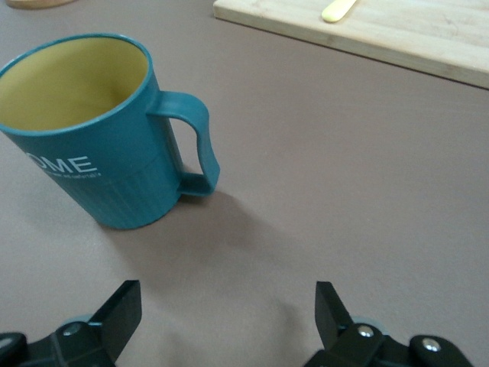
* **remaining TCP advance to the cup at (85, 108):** 4.6 centimeters.
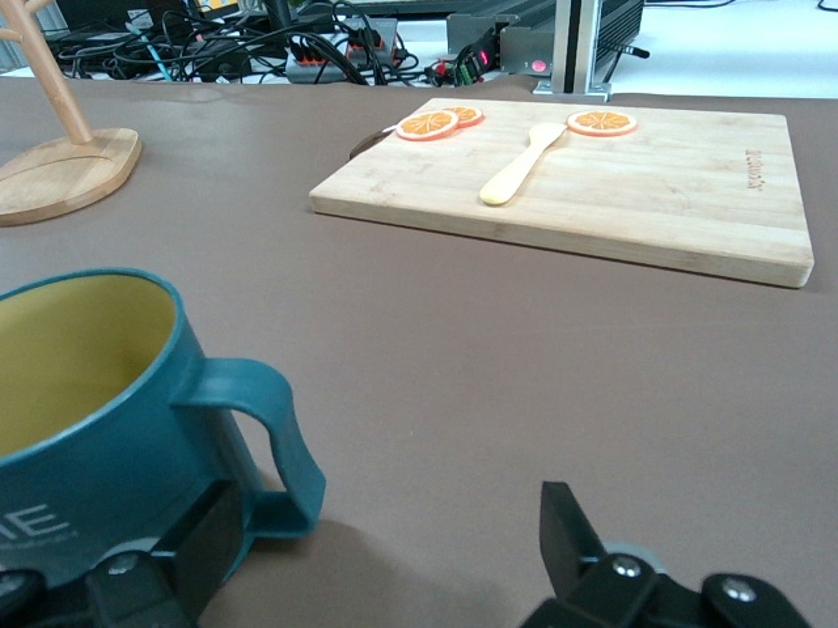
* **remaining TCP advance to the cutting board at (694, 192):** 18.6 centimeters.
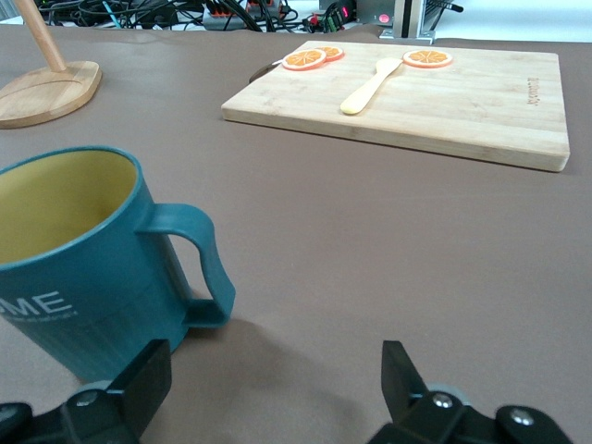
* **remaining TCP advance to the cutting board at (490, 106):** 19.3 centimeters.
